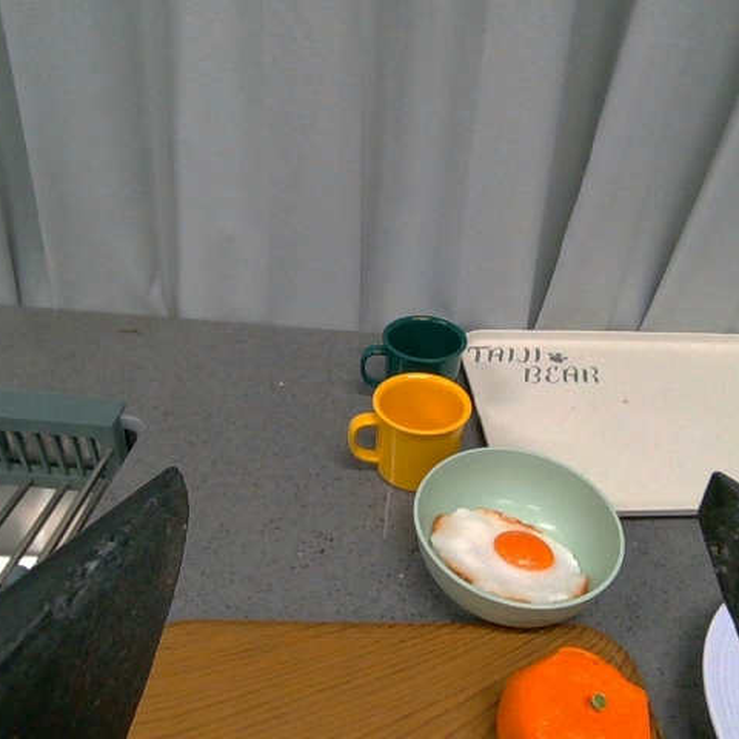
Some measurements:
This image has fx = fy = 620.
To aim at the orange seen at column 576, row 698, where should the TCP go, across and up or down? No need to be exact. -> right 8 cm, then down 20 cm
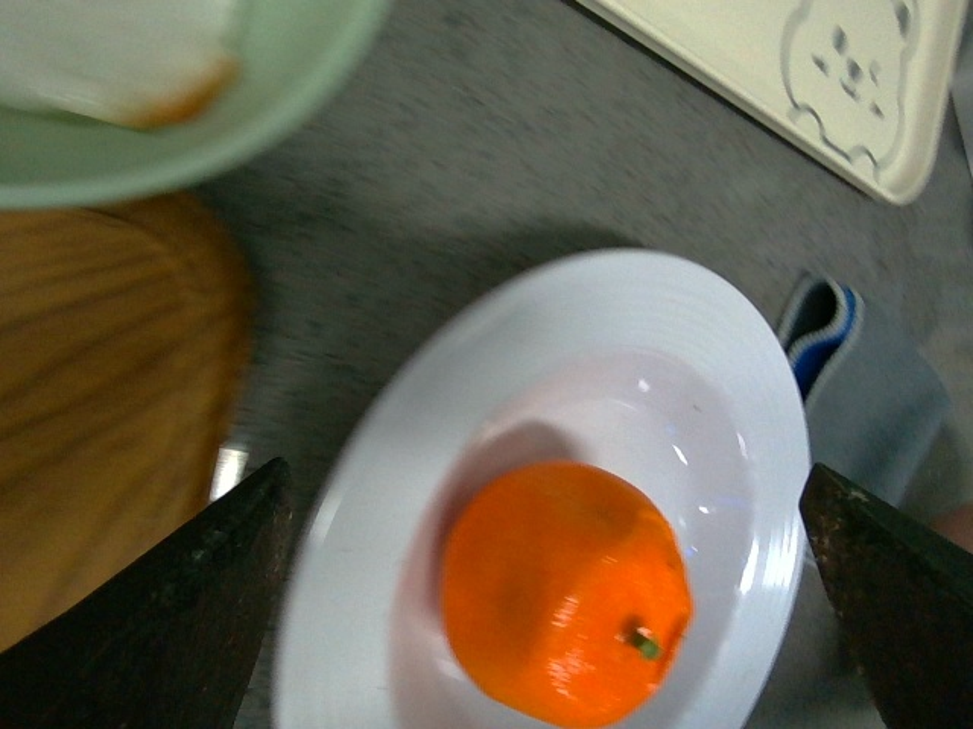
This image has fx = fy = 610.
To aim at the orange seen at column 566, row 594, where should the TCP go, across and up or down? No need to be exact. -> right 1 cm, then down 5 cm
